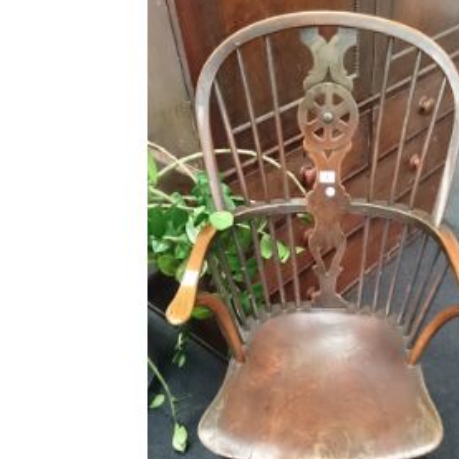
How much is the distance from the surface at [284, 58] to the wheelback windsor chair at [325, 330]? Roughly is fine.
around 0.6 m

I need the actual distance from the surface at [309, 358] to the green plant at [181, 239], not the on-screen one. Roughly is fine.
around 0.4 m

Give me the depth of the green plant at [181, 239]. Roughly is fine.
around 1.4 m

